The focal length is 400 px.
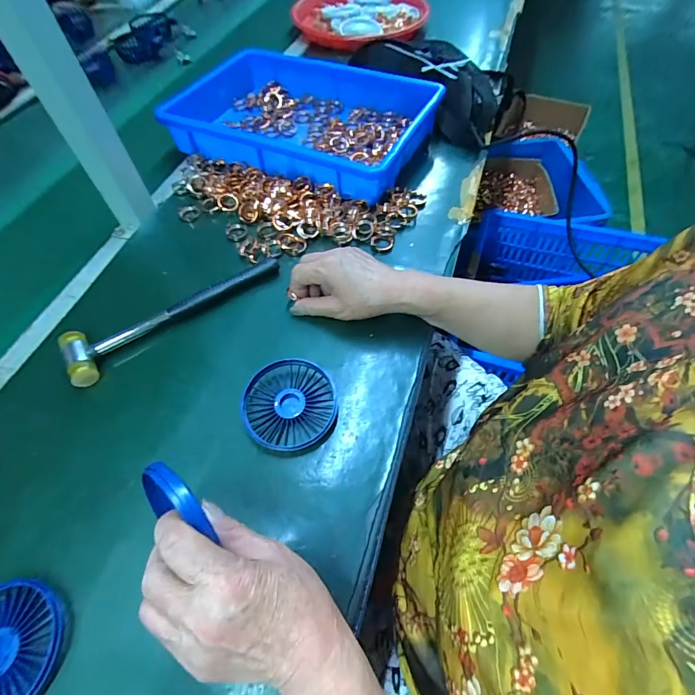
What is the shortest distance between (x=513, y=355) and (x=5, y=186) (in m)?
0.719

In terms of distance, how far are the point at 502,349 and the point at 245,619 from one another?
0.341 metres

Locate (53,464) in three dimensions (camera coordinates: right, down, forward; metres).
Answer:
(-0.260, 0.104, 0.351)

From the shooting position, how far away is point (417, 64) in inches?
24.67

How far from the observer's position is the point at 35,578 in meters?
0.312

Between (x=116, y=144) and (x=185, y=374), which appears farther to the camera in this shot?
(x=116, y=144)

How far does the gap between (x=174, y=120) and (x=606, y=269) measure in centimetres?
106.0

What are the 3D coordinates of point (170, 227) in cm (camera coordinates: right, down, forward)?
(-22.8, -15.4, 51.1)

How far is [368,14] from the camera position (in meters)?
0.903

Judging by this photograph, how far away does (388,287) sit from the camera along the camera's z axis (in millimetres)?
386

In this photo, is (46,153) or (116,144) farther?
(46,153)

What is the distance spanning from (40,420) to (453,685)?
1.310 ft

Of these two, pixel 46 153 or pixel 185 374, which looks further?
pixel 46 153

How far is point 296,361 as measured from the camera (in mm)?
388

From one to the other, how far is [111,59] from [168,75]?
96 mm

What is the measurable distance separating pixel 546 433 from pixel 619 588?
0.094 meters

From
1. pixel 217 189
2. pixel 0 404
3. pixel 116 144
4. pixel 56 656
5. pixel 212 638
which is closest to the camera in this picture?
pixel 212 638

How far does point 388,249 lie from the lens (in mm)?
485

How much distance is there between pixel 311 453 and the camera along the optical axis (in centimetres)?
35.9

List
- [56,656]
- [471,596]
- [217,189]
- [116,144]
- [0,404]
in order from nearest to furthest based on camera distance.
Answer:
[471,596], [56,656], [0,404], [116,144], [217,189]

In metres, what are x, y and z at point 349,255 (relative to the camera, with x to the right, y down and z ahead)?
(0.002, -0.092, 0.397)

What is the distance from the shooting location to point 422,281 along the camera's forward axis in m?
0.400

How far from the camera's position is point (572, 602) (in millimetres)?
178
